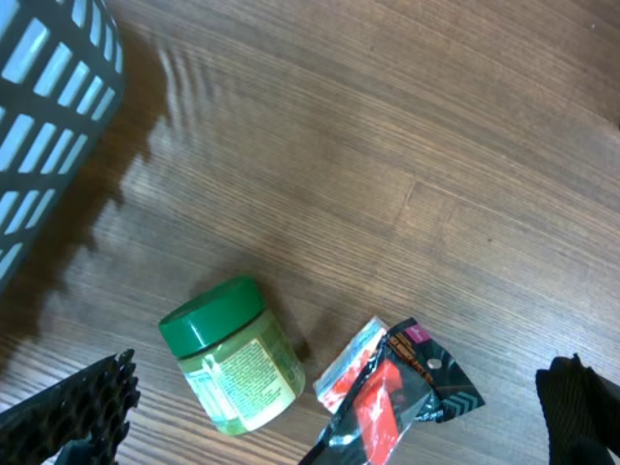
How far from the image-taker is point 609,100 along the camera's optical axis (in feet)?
1.085

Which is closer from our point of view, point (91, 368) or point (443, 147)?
point (91, 368)

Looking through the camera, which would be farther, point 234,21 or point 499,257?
point 499,257

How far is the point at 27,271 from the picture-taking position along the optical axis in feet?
0.976

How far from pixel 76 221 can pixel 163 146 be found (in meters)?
0.079

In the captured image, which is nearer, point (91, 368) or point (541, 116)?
point (91, 368)

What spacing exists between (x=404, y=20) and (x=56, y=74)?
239mm

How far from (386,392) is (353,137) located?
183 mm

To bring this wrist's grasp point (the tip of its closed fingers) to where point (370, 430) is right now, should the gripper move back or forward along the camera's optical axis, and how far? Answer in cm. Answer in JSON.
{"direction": "forward", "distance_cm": 17.5}

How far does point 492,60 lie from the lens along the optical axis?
0.319m

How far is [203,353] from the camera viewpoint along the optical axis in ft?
0.813

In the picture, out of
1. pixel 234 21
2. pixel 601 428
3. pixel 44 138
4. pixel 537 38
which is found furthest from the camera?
pixel 537 38

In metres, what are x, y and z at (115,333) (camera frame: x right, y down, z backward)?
(-0.138, 0.072, -0.306)

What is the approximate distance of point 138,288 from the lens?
30.5 centimetres

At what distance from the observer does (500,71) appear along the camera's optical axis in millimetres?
321

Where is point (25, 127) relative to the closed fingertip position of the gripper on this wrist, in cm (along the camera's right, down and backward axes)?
(-12.5, -7.8, -8.7)

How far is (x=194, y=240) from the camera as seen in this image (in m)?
0.307

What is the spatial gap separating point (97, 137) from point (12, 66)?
0.127m

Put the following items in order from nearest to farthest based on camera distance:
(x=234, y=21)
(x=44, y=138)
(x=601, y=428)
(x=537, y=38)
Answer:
(x=601, y=428)
(x=44, y=138)
(x=234, y=21)
(x=537, y=38)

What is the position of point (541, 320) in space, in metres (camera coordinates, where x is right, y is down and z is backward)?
(0.194, 0.074, -0.337)

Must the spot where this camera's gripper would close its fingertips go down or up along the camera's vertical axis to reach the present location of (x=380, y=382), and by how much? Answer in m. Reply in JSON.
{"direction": "down", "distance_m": 0.068}

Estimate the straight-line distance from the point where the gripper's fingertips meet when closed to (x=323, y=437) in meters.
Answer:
0.216

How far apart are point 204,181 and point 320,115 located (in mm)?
97

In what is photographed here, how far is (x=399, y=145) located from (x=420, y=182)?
0.108ft

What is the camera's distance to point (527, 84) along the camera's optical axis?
323mm

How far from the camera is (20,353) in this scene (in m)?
0.300

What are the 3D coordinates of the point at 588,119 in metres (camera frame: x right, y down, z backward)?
(0.230, -0.094, -0.330)
